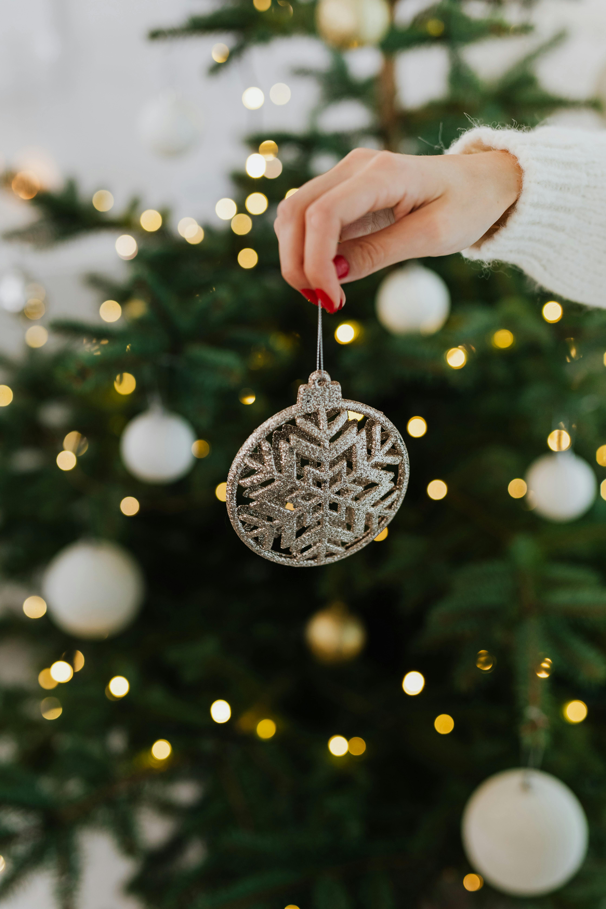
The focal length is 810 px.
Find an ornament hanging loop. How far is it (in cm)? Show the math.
Location: (320, 345)
Edge pixels: (319, 303), (322, 372)
Span in pixels = √((322 − 319)² + (372 − 303)²) = 69 px
True span ≈ 3.2 cm
Depth = focal length × true span ÷ span in pixels = 810 × 3.2 ÷ 69 = 37.6 cm
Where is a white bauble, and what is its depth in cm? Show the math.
Location: (524, 832)
Edge pixels: (482, 783), (566, 881)
Span in pixels = √((566 − 482)² + (881 − 783)²) = 129 px
True span ≈ 8.5 cm
Depth = focal length × true span ÷ span in pixels = 810 × 8.5 ÷ 129 = 53.4 cm
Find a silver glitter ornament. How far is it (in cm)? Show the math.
Location: (317, 477)
Edge pixels: (259, 553), (370, 408)
Span in pixels = √((370 − 259)² + (553 − 408)²) = 183 px
True span ≈ 9.3 cm
Depth = focal length × true span ÷ span in pixels = 810 × 9.3 ÷ 183 = 41.2 cm
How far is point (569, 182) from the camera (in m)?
0.392
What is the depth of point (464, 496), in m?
0.735
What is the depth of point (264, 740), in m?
0.731
